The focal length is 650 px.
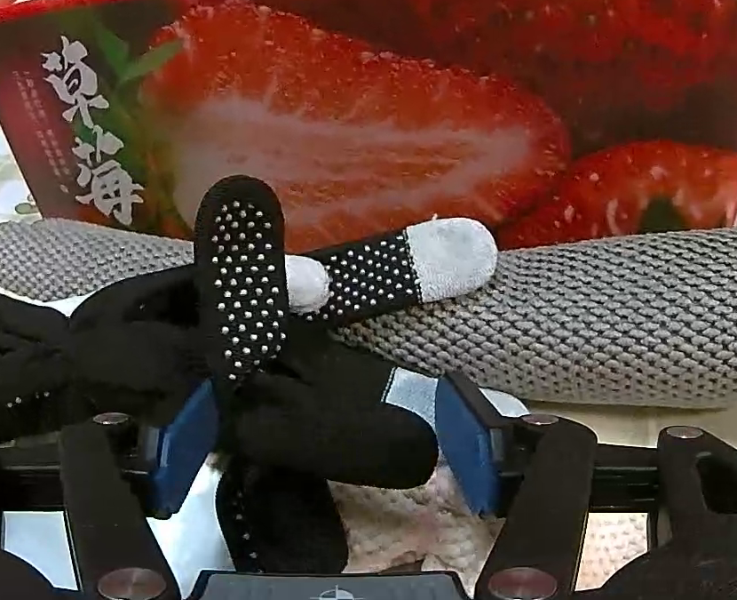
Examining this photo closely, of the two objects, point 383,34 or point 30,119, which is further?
point 30,119

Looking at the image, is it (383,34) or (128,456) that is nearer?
(128,456)

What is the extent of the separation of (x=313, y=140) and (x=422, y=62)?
51 mm

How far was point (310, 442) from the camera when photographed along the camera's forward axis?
14.4 centimetres

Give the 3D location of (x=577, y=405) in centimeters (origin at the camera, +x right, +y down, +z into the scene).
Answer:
(6.8, 3.5, 20.7)

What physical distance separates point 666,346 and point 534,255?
5.2 centimetres

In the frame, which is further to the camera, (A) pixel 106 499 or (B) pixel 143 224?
(B) pixel 143 224

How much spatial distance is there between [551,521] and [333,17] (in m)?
0.165

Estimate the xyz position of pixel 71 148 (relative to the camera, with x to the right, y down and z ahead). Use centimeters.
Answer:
(-12.9, -6.4, 26.3)

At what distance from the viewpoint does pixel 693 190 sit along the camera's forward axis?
7.68 inches

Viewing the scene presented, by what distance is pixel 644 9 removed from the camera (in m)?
0.160

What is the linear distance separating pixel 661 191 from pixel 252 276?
135 millimetres

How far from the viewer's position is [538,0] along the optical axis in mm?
168

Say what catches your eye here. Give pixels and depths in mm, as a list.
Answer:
- glove (245, 290): 149 mm
- red strawberry box (360, 76): 202 mm
- folded grey knit towel (627, 325): 175 mm

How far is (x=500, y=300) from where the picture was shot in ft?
0.630

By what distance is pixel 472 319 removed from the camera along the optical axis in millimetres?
193

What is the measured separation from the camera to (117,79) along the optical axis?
22.9 centimetres

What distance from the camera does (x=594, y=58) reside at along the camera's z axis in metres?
0.175
